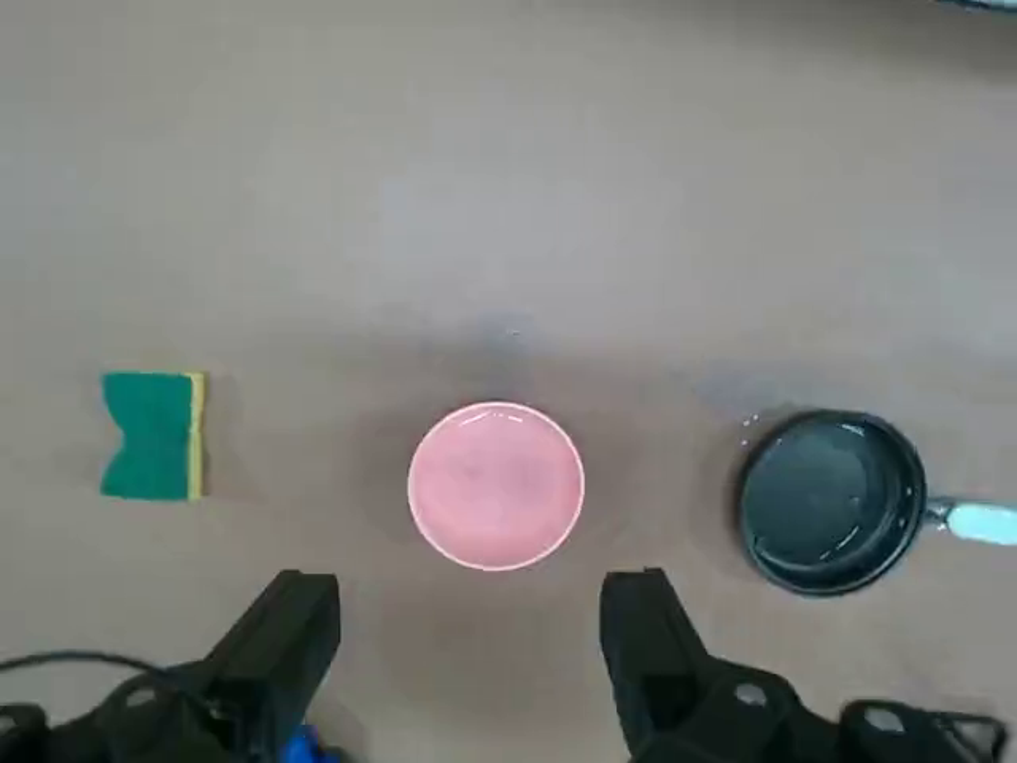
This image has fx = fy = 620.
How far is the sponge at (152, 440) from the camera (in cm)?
51.7
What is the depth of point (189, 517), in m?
0.515
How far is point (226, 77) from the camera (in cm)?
45.8
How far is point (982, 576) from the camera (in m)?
0.558
